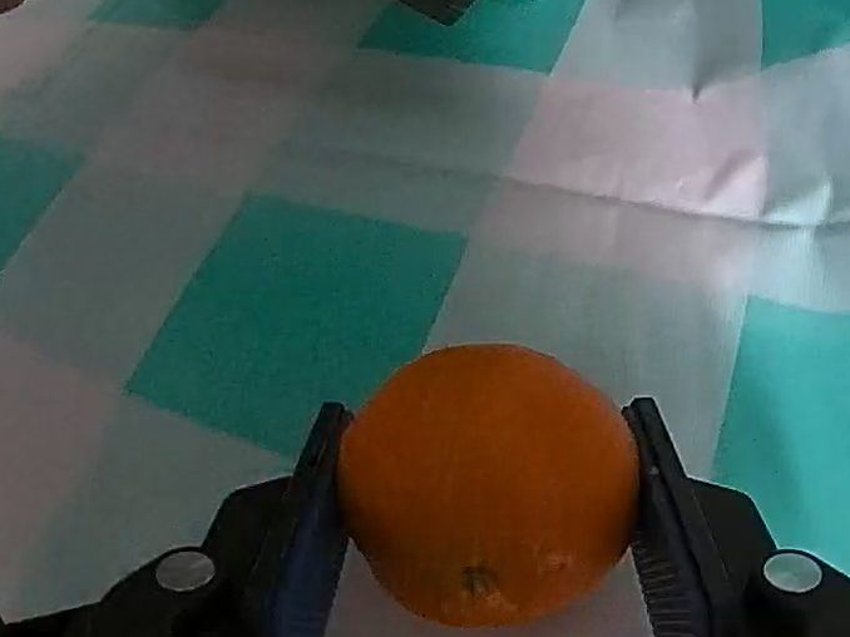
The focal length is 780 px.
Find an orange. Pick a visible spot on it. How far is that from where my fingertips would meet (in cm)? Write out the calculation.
Where the fingertips would meet: pixel (491, 451), depth: about 12.9 cm
Orange: pixel (490, 478), depth: about 9.4 cm
Forward = object depth - fingertip depth = 9.4 - 12.9 = -3.5 cm
Right of the fingertips: about 0.0 cm
Down from the fingertips: about -0.6 cm
Distance = sqrt(forward^2 + right^2 + down^2) = sqrt((-3.5)^2 + 0.0^2 + (-0.6)^2) = 3.6 cm
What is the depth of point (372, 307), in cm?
15.0
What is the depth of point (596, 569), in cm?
9.8
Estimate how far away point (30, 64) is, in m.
0.228
